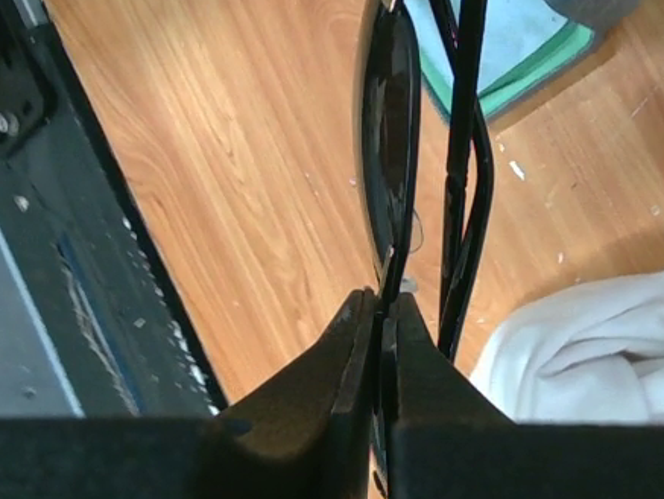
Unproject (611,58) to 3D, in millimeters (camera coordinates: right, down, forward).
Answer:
(100, -68, 221)

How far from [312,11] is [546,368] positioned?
7.35 inches

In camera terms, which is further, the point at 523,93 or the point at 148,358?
the point at 148,358

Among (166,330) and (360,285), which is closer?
(360,285)

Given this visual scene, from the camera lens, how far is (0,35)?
0.418 m

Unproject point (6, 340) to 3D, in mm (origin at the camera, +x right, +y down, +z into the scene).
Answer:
(-227, 63, 493)

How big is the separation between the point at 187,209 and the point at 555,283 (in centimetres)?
20.4

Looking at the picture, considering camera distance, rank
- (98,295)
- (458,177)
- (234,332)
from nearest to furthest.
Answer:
1. (458,177)
2. (234,332)
3. (98,295)

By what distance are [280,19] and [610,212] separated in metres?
0.173

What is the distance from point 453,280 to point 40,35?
0.366 meters

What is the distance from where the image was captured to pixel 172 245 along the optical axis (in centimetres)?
37.7

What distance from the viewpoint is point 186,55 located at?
0.344m

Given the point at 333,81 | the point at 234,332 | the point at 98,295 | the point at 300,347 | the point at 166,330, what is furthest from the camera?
the point at 98,295

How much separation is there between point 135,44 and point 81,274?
5.90 inches

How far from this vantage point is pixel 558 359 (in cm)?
20.3

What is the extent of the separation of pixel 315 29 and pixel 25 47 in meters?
0.215

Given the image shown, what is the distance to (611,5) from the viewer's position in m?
0.175

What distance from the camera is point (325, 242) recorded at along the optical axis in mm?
313

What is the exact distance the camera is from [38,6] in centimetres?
41.5

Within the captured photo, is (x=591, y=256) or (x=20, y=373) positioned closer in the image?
(x=591, y=256)

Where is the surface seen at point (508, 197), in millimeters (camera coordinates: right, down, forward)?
(71, -21, 255)

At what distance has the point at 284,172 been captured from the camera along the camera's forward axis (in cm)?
32.0

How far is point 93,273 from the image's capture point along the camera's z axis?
0.420 m
